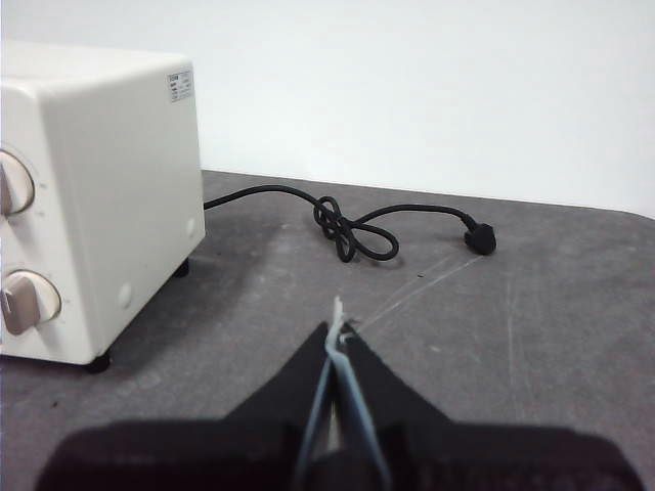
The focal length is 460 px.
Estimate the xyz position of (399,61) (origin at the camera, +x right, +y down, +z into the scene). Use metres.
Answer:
(0.093, -0.264, 0.670)

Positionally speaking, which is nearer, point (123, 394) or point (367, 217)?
point (123, 394)

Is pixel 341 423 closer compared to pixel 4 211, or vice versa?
pixel 341 423

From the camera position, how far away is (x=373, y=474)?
0.252ft

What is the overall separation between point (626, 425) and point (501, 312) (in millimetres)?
140

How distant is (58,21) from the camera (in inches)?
27.97

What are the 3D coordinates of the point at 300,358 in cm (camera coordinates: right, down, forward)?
(-0.8, 2.6, 10.3)

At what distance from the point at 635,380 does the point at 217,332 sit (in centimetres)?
33.8

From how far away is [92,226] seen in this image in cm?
28.3

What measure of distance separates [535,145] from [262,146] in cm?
42.4

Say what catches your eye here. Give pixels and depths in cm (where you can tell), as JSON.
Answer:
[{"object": "looped cord", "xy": [352, 230]}, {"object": "counter", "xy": [553, 306], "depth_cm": 45.6}]

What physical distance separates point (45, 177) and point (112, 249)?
0.237 feet

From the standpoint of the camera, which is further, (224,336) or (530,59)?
(530,59)

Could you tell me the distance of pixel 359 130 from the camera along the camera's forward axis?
0.721 m

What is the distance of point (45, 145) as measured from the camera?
0.239 metres

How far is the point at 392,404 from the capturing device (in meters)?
0.084

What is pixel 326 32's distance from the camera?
66.7 centimetres

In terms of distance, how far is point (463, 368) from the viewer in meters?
0.365
